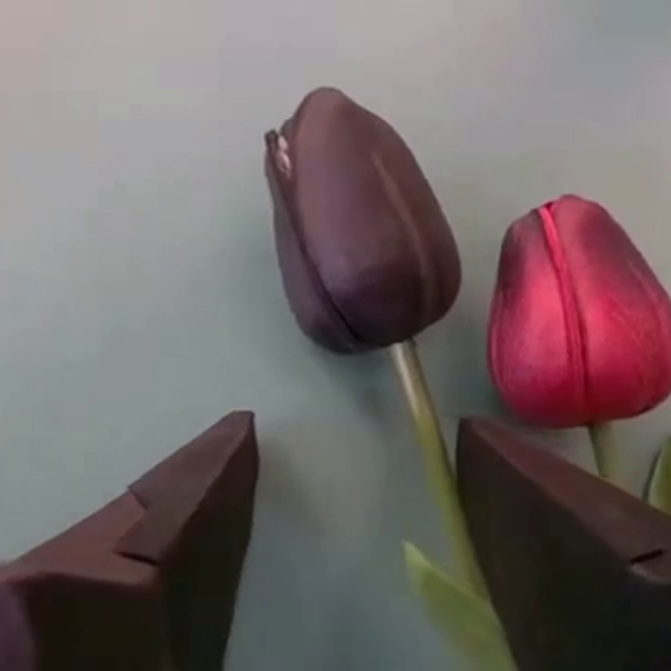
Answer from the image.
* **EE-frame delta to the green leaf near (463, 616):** right by 1.5 cm; down by 2.1 cm; back by 1.9 cm
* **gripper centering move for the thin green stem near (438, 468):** right by 1.2 cm; down by 0.1 cm
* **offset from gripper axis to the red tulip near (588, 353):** right by 3.5 cm; up by 2.0 cm
